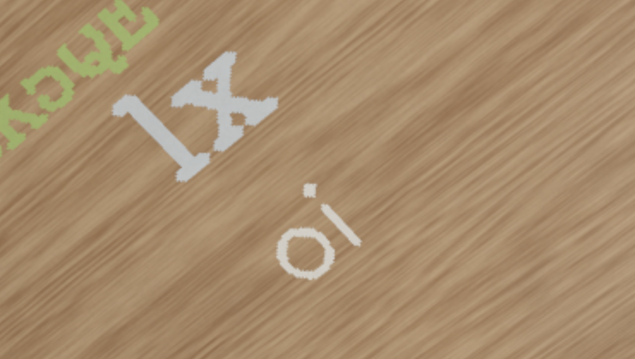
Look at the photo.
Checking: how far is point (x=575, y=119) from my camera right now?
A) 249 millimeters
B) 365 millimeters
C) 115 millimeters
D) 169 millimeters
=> A
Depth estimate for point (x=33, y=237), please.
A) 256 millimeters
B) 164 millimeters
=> A
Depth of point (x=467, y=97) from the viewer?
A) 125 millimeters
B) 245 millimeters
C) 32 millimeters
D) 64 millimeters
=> B
